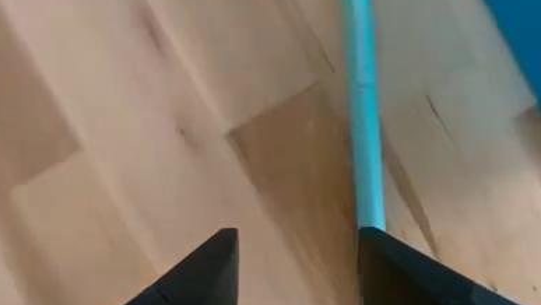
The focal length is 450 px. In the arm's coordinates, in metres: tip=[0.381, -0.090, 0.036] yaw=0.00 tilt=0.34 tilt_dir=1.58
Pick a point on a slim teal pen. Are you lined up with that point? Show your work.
Slim teal pen: pixel (362, 94)
Spot straight below the gripper: (292, 222)
Gap right in the image ≈ 0.022 m
Gap up in the image ≈ 0.042 m
Image right, in the arm's axes = (cos(yaw), sin(yaw)) = (cos(0.00), sin(0.00)) = (1.000, 0.000)
Image up, in the arm's axes = (-sin(yaw), cos(yaw)) = (0.000, 1.000)
Move = gap right × image right + gap up × image up = 0.022 × (1.000, 0.000) + 0.042 × (0.000, 1.000) = (0.022, 0.042) m
Goal = tip + move = (0.381, -0.090) + (0.022, 0.042) = (0.403, -0.048) m
Distance to move = √(0.022² + 0.042²) = 0.047 m
Lined up (within 0.02 m)? 0.047 ≥ 0.02, so no
